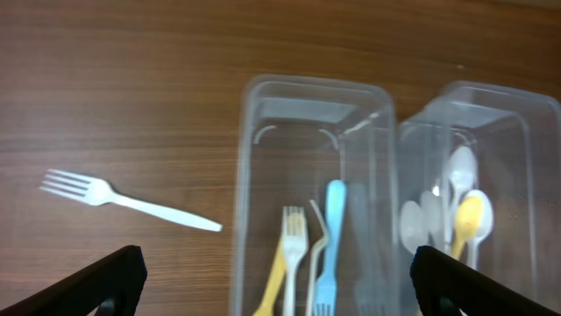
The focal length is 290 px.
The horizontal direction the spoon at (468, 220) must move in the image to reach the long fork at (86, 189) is left.
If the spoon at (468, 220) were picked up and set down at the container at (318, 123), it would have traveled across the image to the left.
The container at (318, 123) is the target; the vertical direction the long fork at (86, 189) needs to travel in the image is up.
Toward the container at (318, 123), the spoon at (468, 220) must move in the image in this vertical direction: up.
